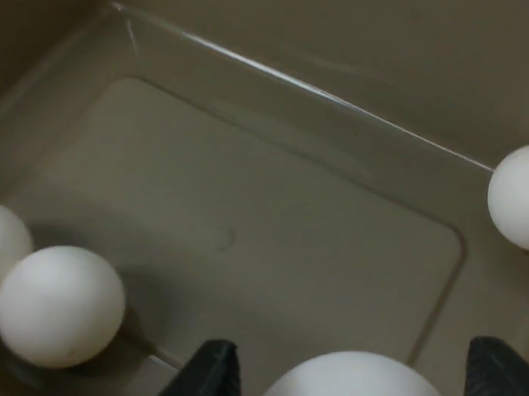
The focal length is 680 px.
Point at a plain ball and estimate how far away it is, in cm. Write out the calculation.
Position in the image: (60, 303)
Edges: (15, 268), (105, 346)
Size in pixels = √((105 − 15)² + (346 − 268)²) = 119 px
True size ≈ 3.9 cm
Distance from the camera = focal length × true size / size in pixels = 680 × 3.9 / 119 = 22.3 cm
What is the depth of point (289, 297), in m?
0.26
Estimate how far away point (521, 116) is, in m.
0.27
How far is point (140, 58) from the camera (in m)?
0.32
